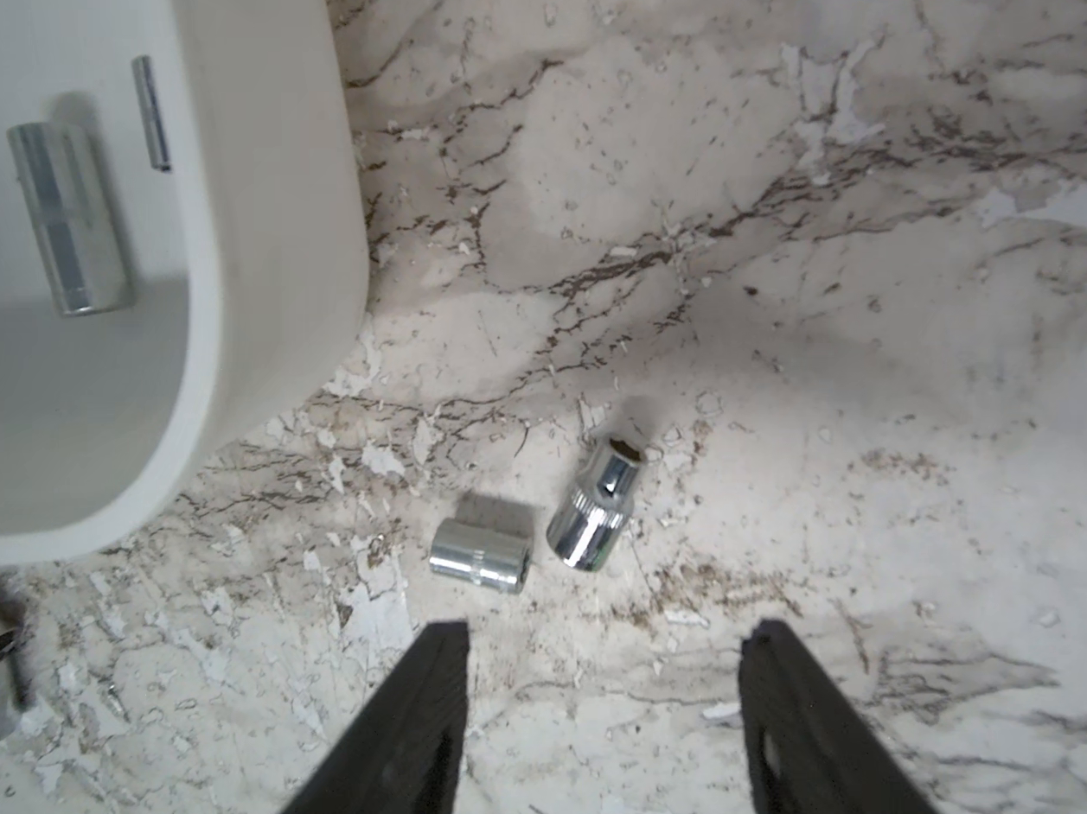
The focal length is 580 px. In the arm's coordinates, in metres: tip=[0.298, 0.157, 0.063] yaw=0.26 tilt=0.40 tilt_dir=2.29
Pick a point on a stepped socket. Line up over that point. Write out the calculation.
Stepped socket: at (595, 504)
Going straight down, the gripper lands at: (625, 534)
Gap right in the picture ≈ -0.006 m
Gap up in the picture ≈ 0.008 m
Picture right, in the arm's axes = (cos(yaw), sin(yaw)) = (cos(0.26), sin(0.26)) = (0.966, 0.257)
Picture up, in the arm's axes = (-sin(yaw), cos(yaw)) = (-0.257, 0.966)
Move = gap right * picture right + gap up * picture up = -0.006 * (0.966, 0.257) + 0.008 * (-0.257, 0.966) = (-0.008, 0.006) m
New position = tip + move = (0.298, 0.157) + (-0.008, 0.006) = (0.290, 0.163) m
Distance to move = sqrt((-0.008)^2 + 0.006^2) = 0.010 m
Lined up before the move (within 0.02 m)? 0.010 < 0.02, so yes
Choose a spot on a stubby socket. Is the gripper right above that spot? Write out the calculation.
Stubby socket: at (482, 553)
Going straight down, the gripper lands at: (625, 534)
Gap right in the picture ≈ -0.037 m
Gap up in the picture ≈ -0.009 m
Picture right, in the arm's axes = (cos(yaw), sin(yaw)) = (cos(0.26), sin(0.26)) = (0.966, 0.257)
Picture up, in the arm's axes = (-sin(yaw), cos(yaw)) = (-0.257, 0.966)
Move = gap right * picture right + gap up * picture up = -0.037 * (0.966, 0.257) + (-0.009) * (-0.257, 0.966) = (-0.033, -0.018) m
New position = tip + move = (0.298, 0.157) + (-0.033, -0.018) = (0.265, 0.139) m
Distance to move = sqrt((-0.033)^2 + (-0.018)^2) = 0.038 m
Lined up (within 0.02 m)? 0.038 >= 0.02, so no
